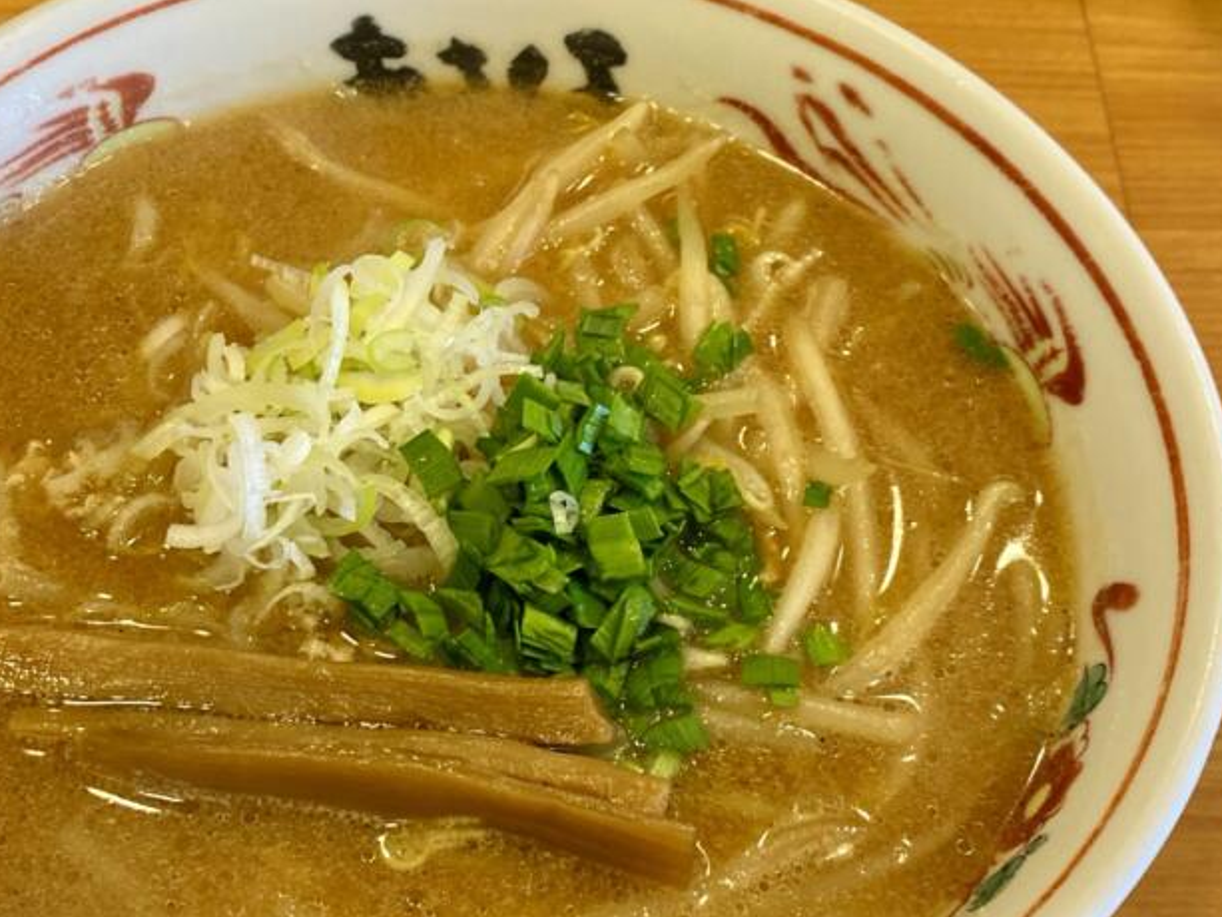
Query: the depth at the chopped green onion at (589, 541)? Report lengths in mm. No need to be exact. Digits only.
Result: 272
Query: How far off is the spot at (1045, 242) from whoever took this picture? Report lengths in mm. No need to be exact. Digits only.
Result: 283
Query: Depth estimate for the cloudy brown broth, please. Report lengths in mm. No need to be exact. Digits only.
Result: 267
